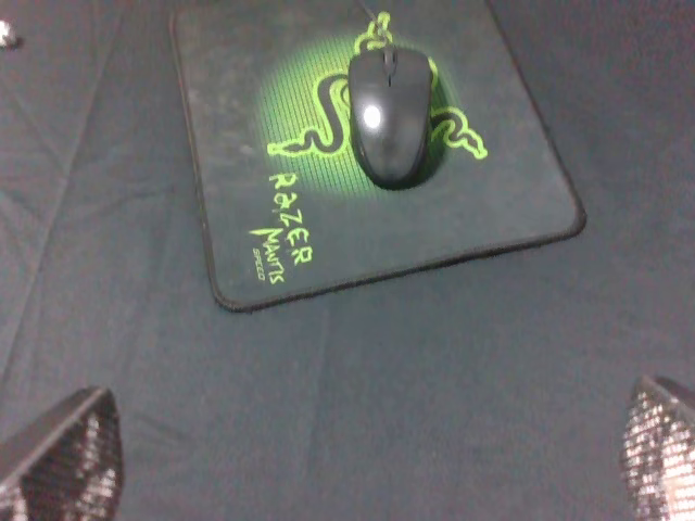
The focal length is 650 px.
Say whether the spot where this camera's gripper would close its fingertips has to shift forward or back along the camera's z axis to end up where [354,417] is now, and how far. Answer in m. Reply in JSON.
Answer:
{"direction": "forward", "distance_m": 0.257}

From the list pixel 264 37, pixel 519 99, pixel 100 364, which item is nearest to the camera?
pixel 100 364

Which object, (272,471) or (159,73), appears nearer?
(272,471)

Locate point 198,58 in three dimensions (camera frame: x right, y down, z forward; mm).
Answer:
(-112, -158, 501)

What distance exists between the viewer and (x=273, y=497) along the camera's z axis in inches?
14.16

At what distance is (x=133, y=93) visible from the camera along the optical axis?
0.49 m

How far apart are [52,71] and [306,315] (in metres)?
0.29

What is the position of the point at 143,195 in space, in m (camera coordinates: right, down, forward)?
(-0.138, -0.048, 0.452)

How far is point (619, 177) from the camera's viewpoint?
0.44 meters

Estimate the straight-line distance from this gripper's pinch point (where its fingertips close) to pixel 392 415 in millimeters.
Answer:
264

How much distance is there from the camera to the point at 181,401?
38.7 cm

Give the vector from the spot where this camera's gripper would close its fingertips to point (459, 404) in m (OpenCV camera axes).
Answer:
(0.061, 0.049, 0.258)

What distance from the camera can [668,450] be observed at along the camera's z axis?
0.12 metres

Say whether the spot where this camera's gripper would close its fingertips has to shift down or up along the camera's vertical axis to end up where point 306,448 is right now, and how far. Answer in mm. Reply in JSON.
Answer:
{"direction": "down", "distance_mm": 73}

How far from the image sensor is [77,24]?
52.8 cm

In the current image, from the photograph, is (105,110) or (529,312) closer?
(529,312)

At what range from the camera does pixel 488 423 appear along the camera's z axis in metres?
0.37

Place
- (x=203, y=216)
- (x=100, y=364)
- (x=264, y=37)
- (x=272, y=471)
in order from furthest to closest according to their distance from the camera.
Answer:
1. (x=264, y=37)
2. (x=203, y=216)
3. (x=100, y=364)
4. (x=272, y=471)

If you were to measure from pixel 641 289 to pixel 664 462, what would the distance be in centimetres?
31.4

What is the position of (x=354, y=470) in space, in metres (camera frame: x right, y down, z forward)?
(0.005, 0.114, 0.364)

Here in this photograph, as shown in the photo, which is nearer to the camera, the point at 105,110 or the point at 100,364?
the point at 100,364

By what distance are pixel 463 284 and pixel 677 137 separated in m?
0.19

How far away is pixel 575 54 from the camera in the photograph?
48.9 centimetres

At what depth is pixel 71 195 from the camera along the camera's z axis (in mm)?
455

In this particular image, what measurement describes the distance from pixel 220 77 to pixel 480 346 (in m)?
0.28

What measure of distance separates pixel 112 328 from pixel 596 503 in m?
0.30

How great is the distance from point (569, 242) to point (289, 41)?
0.845 feet
